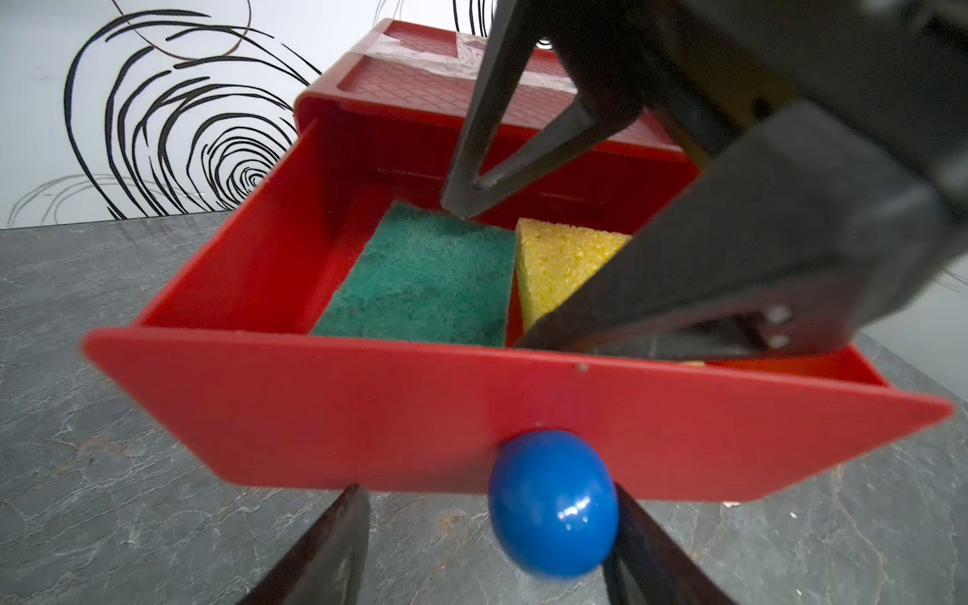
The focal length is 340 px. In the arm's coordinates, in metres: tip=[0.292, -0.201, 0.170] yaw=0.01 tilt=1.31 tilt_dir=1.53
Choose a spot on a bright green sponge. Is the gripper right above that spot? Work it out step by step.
Bright green sponge: at (425, 288)
Going straight down, the gripper lands at: (481, 496)
Error right in the picture ≈ -0.024 m
Error up in the picture ≈ 0.073 m
Picture right, in the arm's axes = (cos(yaw), sin(yaw)) = (cos(0.01), sin(0.01)) = (1.000, 0.010)
Picture up, in the arm's axes = (-sin(yaw), cos(yaw)) = (-0.010, 1.000)
Move = error right · picture right + error up · picture up = -0.024 · (1.000, 0.010) + 0.073 · (-0.010, 1.000) = (-0.025, 0.073) m
Goal = tip + move = (0.292, -0.201) + (-0.025, 0.073) = (0.267, -0.128) m
Length of the move = √((-0.025)² + 0.073²) = 0.077 m
Lined up (within 0.02 m)? 0.077 ≥ 0.02, so no
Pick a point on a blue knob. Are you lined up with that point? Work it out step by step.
Blue knob: at (552, 500)
Going straight down, the gripper lands at: (481, 496)
Error right in the picture ≈ 0.011 m
Error up in the picture ≈ -0.010 m
Picture right, in the arm's axes = (cos(yaw), sin(yaw)) = (cos(0.01), sin(0.01)) = (1.000, 0.010)
Picture up, in the arm's axes = (-sin(yaw), cos(yaw)) = (-0.010, 1.000)
Move = error right · picture right + error up · picture up = 0.011 · (1.000, 0.010) + (-0.010) · (-0.010, 1.000) = (0.011, -0.010) m
Goal = tip + move = (0.292, -0.201) + (0.011, -0.010) = (0.303, -0.211) m
Length of the move = √(0.011² + (-0.010)²) = 0.015 m
Lined up (within 0.02 m)? 0.015 < 0.02, so yes
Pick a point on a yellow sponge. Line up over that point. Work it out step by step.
Yellow sponge: at (562, 253)
Going straight down, the gripper lands at: (481, 496)
Error right in the picture ≈ 0.036 m
Error up in the picture ≈ 0.095 m
Picture right, in the arm's axes = (cos(yaw), sin(yaw)) = (cos(0.01), sin(0.01)) = (1.000, 0.010)
Picture up, in the arm's axes = (-sin(yaw), cos(yaw)) = (-0.010, 1.000)
Move = error right · picture right + error up · picture up = 0.036 · (1.000, 0.010) + 0.095 · (-0.010, 1.000) = (0.035, 0.095) m
Goal = tip + move = (0.292, -0.201) + (0.035, 0.095) = (0.327, -0.106) m
Length of the move = √(0.035² + 0.095²) = 0.101 m
Lined up to begin with (within 0.02 m)? 0.101 ≥ 0.02, so no
